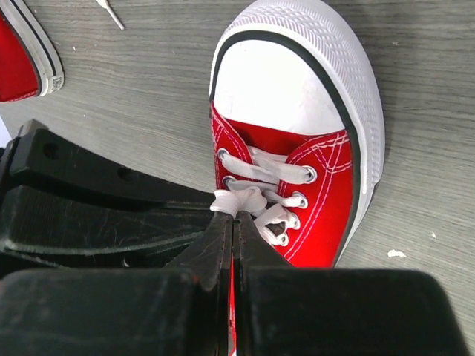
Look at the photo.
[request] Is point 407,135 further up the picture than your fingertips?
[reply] yes
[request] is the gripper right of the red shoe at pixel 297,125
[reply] no
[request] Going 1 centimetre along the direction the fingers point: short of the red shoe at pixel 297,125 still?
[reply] yes
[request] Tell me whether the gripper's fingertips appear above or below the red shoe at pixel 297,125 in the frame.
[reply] below
